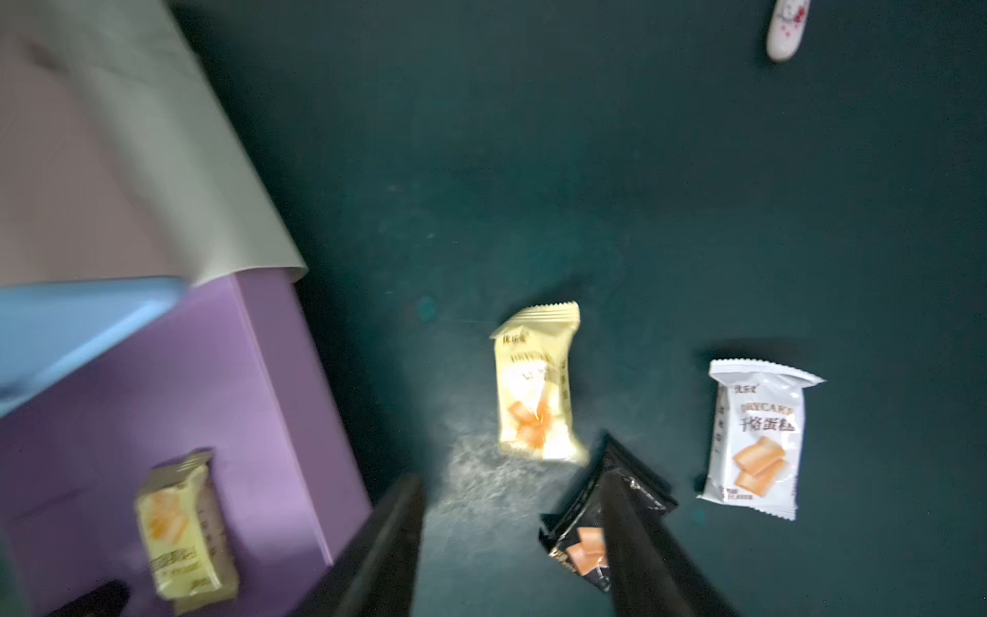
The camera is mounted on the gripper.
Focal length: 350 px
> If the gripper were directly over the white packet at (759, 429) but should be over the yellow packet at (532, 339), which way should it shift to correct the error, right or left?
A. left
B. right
A
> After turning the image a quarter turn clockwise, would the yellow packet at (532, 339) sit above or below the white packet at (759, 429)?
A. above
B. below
A
